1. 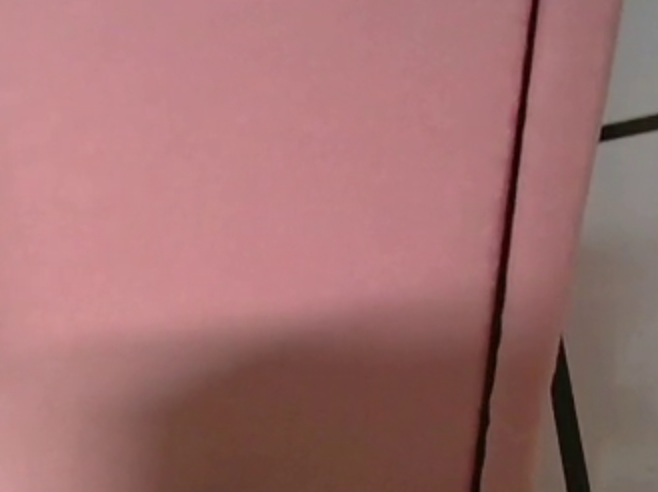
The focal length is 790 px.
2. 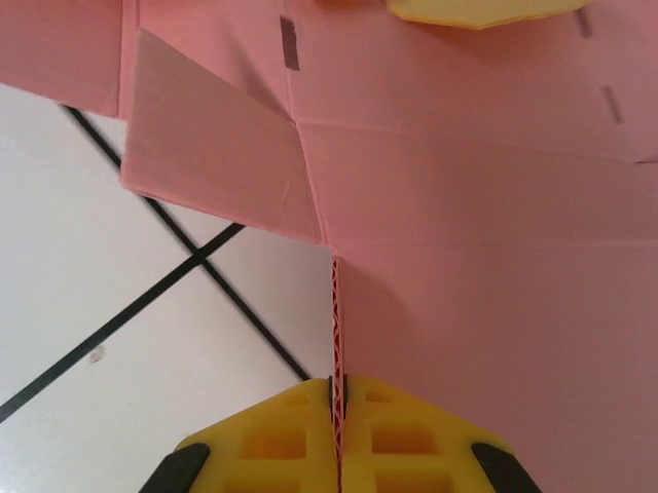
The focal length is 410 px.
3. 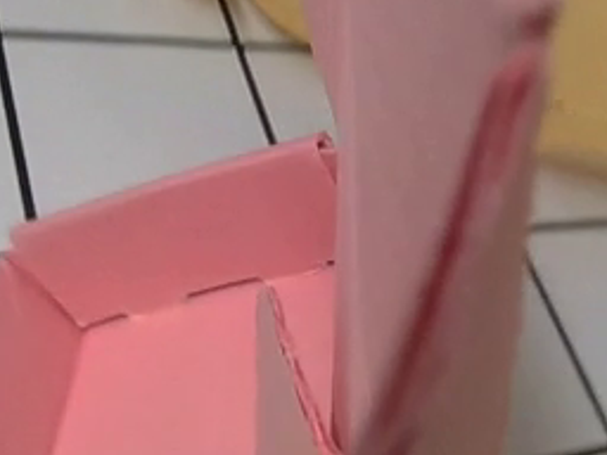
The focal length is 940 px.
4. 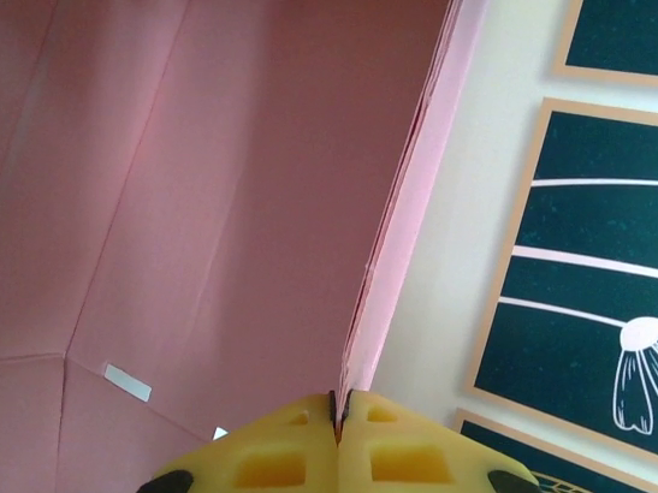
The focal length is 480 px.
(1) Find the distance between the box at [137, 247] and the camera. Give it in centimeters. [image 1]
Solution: Depth: 9.8 cm.
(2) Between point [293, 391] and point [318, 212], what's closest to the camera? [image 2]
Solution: Point [293, 391] is nearer the lens.
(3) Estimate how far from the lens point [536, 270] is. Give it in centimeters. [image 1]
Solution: 8.0 cm.
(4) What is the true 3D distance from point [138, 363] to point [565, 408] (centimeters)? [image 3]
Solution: They're about 17.5 cm apart.
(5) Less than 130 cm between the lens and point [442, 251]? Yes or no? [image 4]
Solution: yes
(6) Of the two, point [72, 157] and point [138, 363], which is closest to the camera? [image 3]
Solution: Point [138, 363], by the look of it.
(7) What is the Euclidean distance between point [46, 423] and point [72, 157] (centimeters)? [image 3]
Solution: Straight line: 11.4 cm.
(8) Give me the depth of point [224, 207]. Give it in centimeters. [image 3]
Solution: Roughly 24.8 cm.
